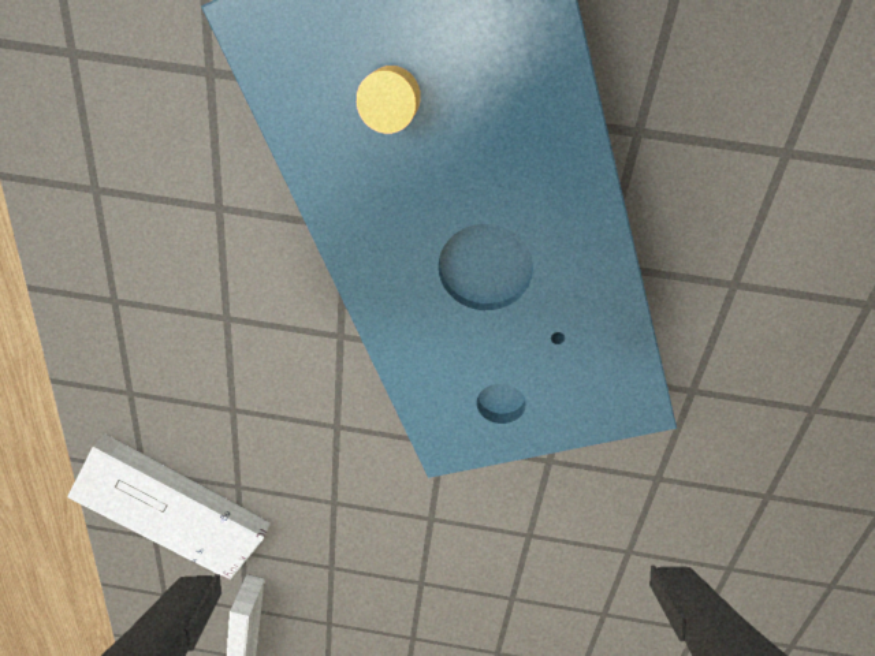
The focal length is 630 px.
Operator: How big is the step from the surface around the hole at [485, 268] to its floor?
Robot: 0.2 in
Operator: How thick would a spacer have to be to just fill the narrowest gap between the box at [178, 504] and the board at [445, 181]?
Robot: 3.3 in
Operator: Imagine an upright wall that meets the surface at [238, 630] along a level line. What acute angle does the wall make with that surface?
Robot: 88°
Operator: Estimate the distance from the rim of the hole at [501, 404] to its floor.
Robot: 0.2 in
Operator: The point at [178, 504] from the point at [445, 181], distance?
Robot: 6.9 in
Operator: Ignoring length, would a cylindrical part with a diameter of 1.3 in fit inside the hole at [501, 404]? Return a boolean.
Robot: false
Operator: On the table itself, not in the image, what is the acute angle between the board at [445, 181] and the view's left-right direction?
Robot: 70°
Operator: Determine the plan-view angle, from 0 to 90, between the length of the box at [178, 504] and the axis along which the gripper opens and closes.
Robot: 35°
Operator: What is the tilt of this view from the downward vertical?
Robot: 31°
